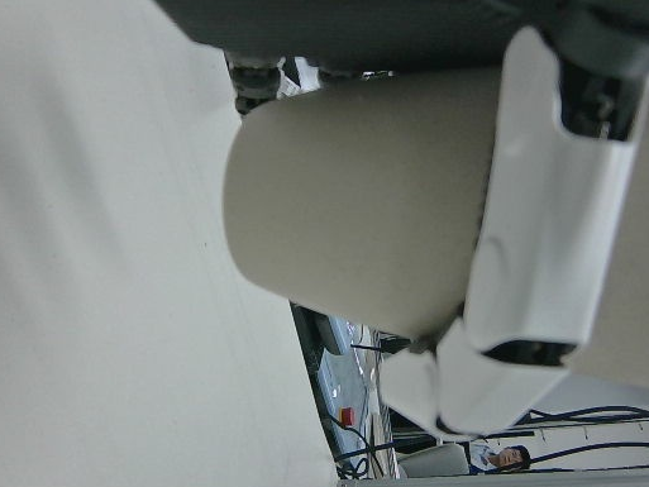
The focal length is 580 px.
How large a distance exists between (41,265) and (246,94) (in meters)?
0.176

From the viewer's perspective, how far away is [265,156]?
0.127 m

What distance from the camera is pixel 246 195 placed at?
0.424ft

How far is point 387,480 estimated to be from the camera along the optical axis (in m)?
0.726

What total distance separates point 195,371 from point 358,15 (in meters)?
0.375

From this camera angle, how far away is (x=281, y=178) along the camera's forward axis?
123 millimetres

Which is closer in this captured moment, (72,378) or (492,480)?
(72,378)

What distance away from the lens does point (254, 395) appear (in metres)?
0.523

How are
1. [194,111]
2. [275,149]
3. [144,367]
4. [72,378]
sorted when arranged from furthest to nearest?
[194,111]
[144,367]
[72,378]
[275,149]

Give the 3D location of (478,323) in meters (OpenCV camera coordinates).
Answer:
(0.024, 0.012, 0.089)

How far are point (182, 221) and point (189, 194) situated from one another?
0.083 feet

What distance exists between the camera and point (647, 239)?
3.60 inches

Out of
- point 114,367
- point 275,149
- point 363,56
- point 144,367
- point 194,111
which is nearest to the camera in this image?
point 363,56

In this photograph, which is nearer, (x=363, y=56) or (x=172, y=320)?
(x=363, y=56)

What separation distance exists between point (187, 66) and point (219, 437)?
0.290 meters

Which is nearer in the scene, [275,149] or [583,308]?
[583,308]

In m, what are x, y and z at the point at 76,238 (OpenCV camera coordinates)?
(-0.133, -0.003, 0.321)

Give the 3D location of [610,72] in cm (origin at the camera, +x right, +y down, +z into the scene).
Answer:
(3.5, -2.1, 6.9)

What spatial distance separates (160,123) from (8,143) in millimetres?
146

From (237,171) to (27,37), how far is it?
231mm

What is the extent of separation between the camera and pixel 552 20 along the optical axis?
0.072m

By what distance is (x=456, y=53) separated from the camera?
0.325 feet

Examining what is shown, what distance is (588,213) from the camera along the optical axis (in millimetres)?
76
